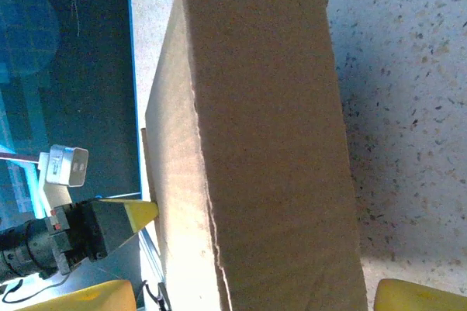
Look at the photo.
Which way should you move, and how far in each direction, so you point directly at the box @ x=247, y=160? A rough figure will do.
0 cm left, 4 cm up
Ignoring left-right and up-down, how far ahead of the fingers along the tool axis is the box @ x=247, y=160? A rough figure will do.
approx. 1 cm
